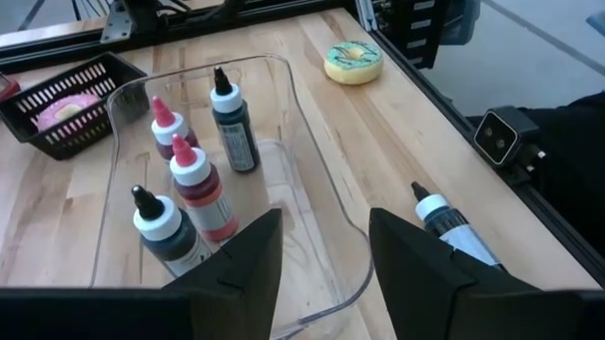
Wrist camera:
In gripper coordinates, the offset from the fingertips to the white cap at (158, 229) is 102 millimeters left, 57 millimeters down and 85 millimeters forward.
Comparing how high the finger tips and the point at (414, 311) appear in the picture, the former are higher.
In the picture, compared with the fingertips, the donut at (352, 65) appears higher.
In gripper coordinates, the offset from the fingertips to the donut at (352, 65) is 61 millimeters right, 31 millimeters up and 358 millimeters forward.
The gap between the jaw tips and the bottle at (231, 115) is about 216 millimeters.
